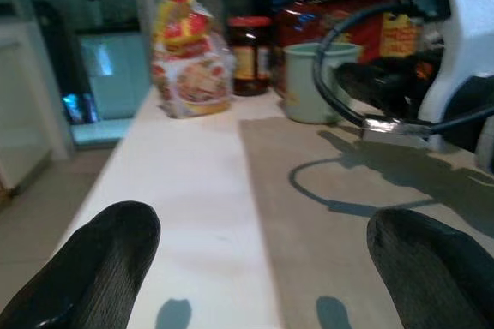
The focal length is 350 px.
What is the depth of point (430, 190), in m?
0.26
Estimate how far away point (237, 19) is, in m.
0.49
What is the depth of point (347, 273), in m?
0.20
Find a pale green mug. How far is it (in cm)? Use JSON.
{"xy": [306, 107], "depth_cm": 40.1}
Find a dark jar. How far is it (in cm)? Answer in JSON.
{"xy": [250, 32], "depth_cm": 49.2}
